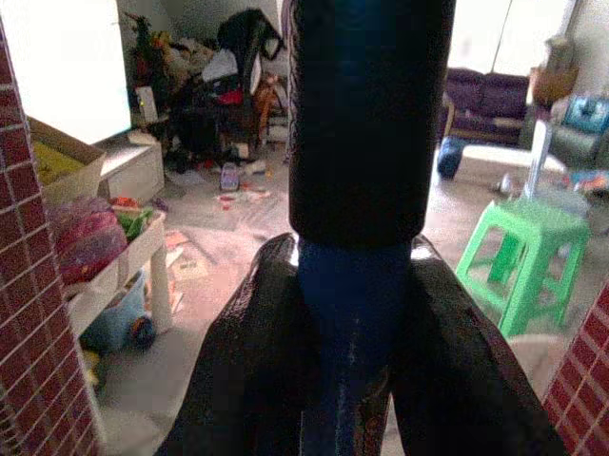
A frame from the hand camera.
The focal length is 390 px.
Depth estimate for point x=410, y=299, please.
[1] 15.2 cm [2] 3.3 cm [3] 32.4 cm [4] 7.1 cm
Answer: 4
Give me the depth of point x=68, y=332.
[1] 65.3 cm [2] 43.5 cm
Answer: 1
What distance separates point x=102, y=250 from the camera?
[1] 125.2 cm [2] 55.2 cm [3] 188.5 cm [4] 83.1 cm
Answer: 4
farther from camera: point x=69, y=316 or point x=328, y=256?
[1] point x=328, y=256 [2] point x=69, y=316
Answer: 2
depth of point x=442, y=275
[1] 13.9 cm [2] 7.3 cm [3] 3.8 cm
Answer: 2
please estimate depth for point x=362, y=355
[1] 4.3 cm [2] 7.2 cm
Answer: 2
